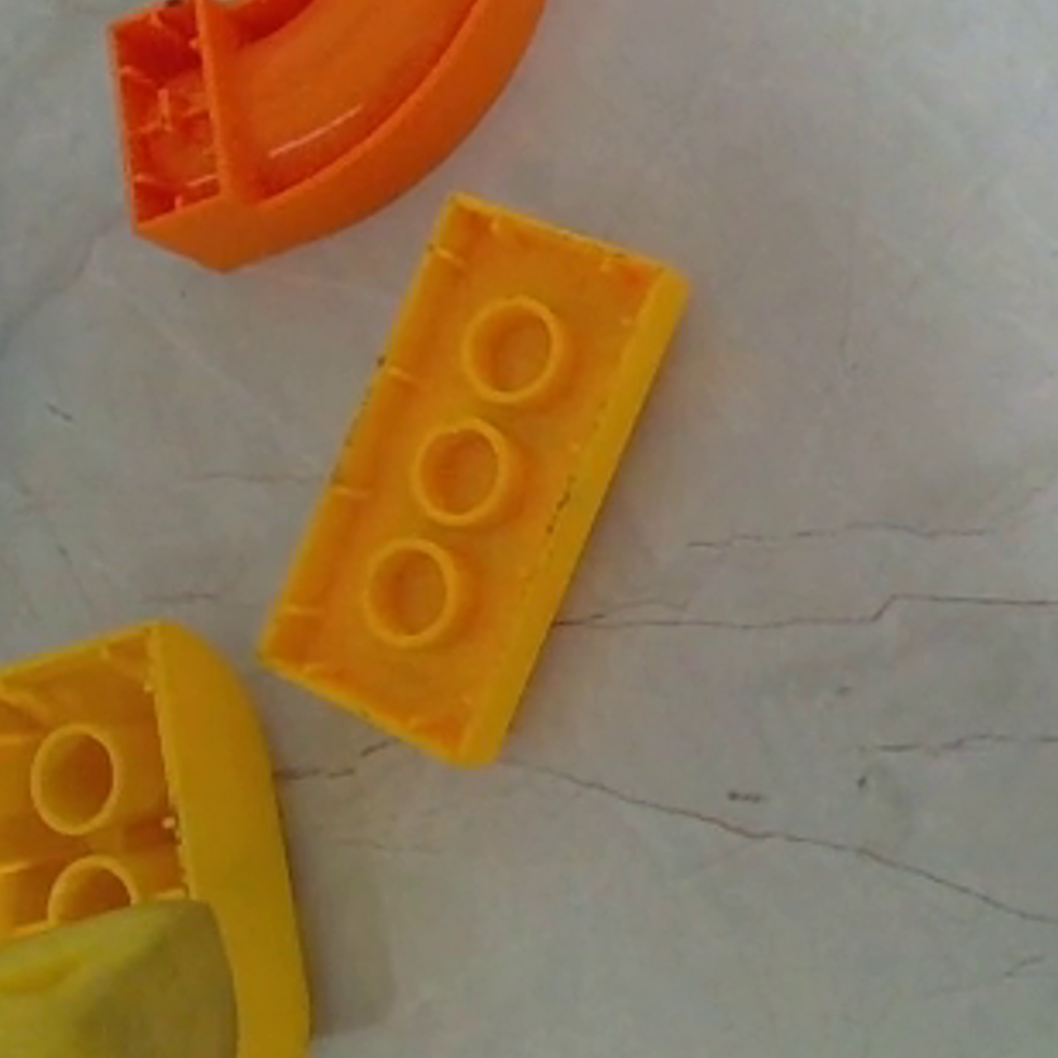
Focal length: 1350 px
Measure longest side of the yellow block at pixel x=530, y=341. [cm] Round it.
~6 centimetres
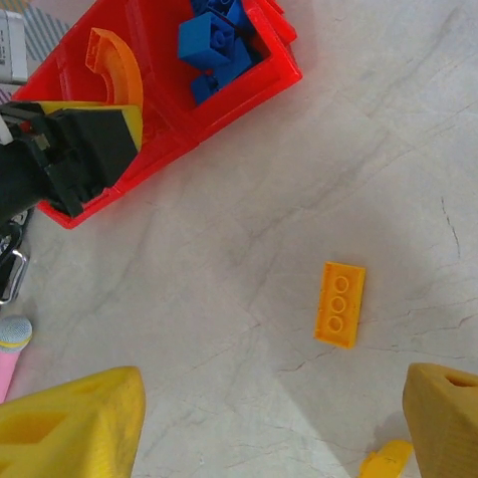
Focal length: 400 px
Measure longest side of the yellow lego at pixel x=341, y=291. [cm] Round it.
~6 centimetres
